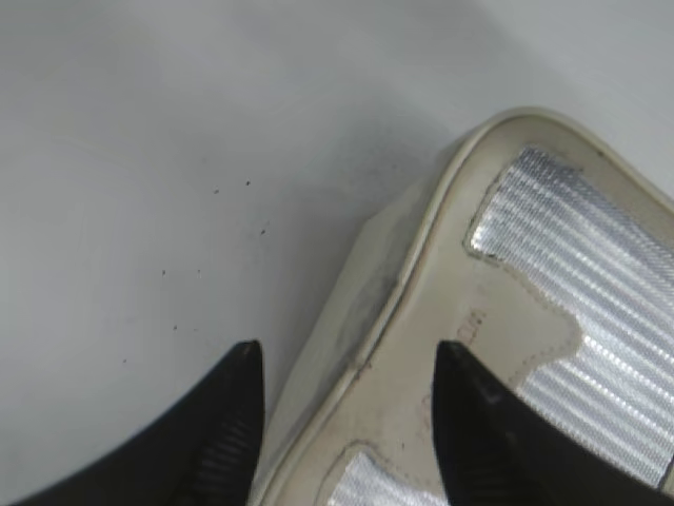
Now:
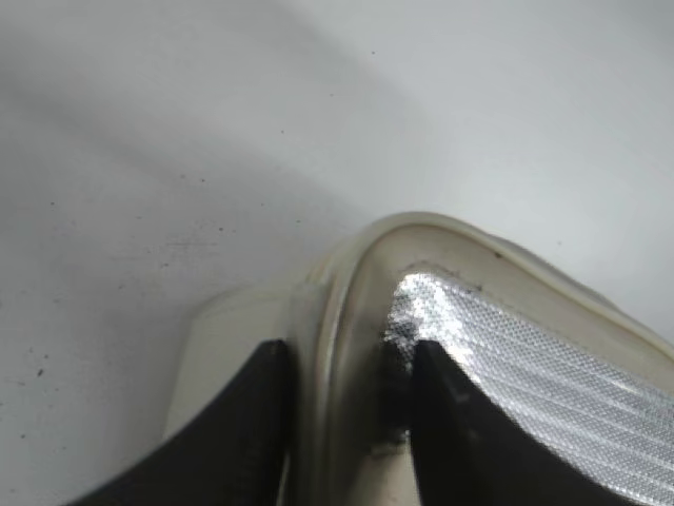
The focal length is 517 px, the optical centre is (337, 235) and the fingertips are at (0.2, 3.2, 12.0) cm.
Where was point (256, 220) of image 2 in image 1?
[415, 159]
